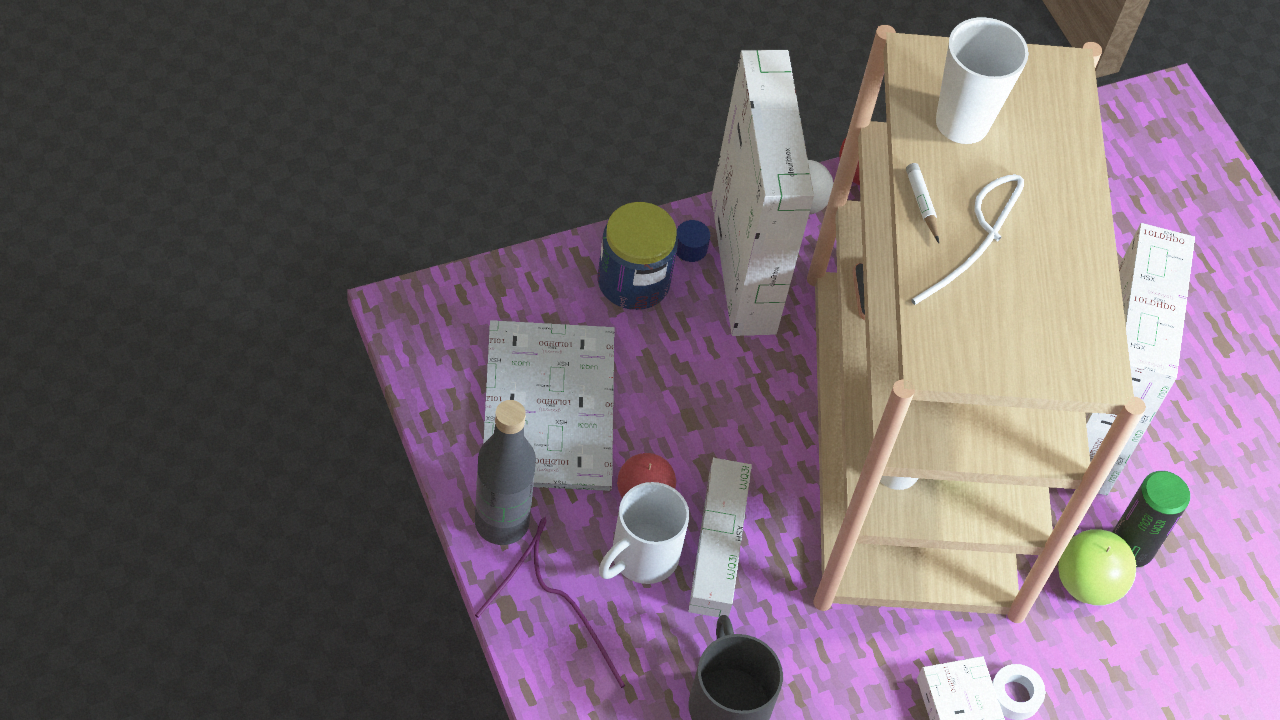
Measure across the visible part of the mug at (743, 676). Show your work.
Real size ≈ 8.8 cm
Opposite edges: (698, 664), (780, 687)
Apparent size = √((780 − 698)² + (687 − 664)²) = 85 px
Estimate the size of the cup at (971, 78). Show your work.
Real size ≈ 12.2 cm
Opposite edges: (941, 132), (1003, 22)
Apparent size = √((1003 − 941)² + (132 − 22)²) = 126 px
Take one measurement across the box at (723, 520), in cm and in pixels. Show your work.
Real size ≈ 17.9 cm
Opposite edges: (709, 615), (732, 461)
Apparent size = √((732 − 709)² + (615 − 461)²) = 156 px
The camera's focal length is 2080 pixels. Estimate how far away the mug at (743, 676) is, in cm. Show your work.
Distance from the camera = focal length × real size ÷ apparent size = 2080 × 8.8 ÷ 85 = 215.3 cm
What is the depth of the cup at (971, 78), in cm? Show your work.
Distance from the camera = focal length × real size ÷ apparent size = 2080 × 12.2 ÷ 126 = 201.4 cm
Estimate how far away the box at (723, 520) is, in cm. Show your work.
Distance from the camera = focal length × real size ÷ apparent size = 2080 × 17.9 ÷ 156 = 238.7 cm
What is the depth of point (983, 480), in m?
2.027
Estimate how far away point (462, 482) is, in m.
2.301
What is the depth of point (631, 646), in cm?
221.4
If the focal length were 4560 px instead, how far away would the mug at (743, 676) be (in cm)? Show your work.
Distance from the camera = focal length × real size ÷ apparent size = 4560 × 8.8 ÷ 85 = 472.1 cm
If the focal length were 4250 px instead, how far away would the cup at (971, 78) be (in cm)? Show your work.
Distance from the camera = focal length × real size ÷ apparent size = 4250 × 12.2 ÷ 126 = 411.5 cm
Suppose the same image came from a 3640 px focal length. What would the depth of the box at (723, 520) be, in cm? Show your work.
Distance from the camera = focal length × real size ÷ apparent size = 3640 × 17.9 ÷ 156 = 417.7 cm
